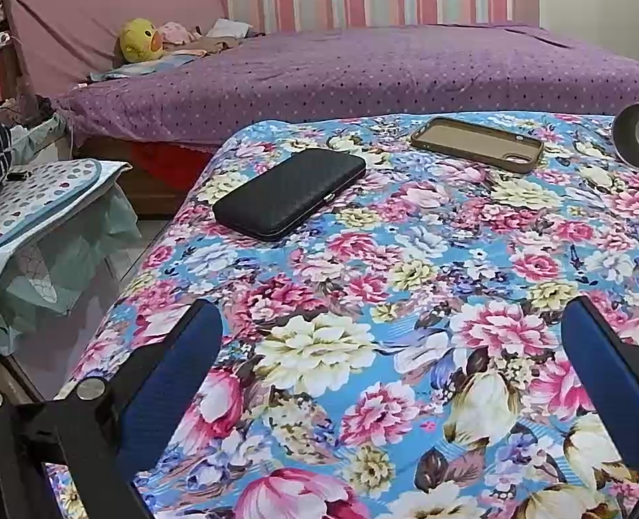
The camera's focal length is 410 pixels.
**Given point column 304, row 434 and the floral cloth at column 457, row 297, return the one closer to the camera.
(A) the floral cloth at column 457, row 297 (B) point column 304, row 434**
B

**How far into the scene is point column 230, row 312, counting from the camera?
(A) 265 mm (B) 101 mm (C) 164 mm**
A

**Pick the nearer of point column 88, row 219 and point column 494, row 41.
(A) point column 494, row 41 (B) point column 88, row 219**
B

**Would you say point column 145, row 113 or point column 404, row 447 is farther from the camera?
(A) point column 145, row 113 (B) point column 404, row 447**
A

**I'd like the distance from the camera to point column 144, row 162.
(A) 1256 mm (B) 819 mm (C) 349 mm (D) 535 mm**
A

